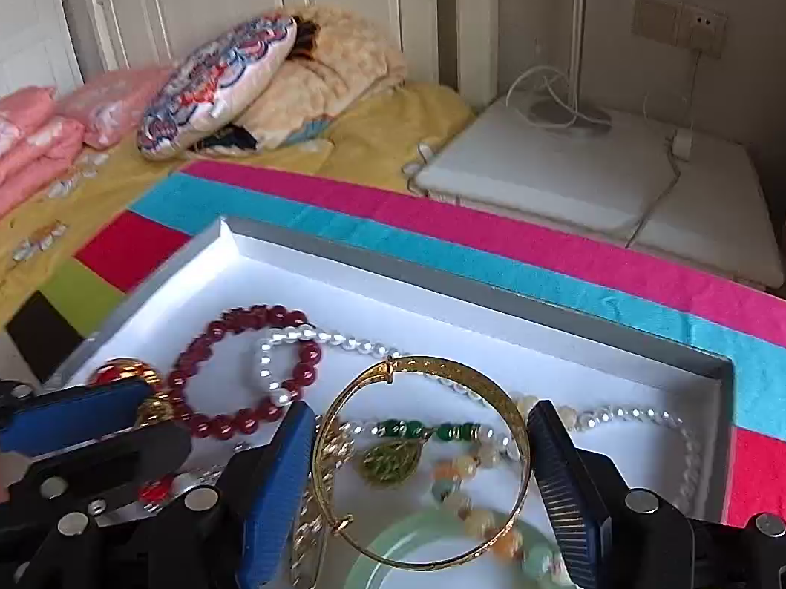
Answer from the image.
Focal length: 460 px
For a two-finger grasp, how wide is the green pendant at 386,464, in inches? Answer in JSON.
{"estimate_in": 1.0}
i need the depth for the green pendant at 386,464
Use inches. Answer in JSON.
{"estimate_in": 6.8}
